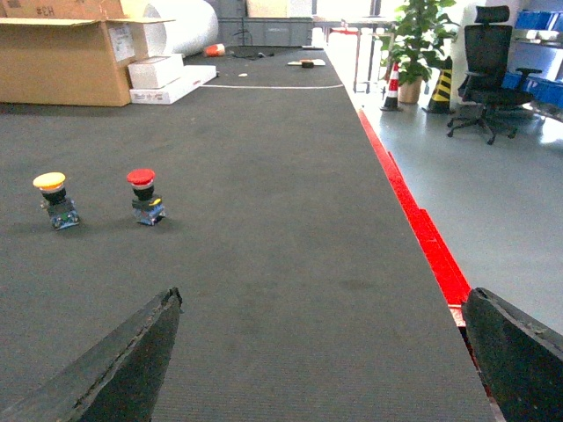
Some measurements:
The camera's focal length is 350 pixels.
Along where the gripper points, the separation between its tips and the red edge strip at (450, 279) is 27.2 cm.
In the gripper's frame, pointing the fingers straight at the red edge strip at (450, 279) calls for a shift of 19.1 cm right and 21.9 cm down.
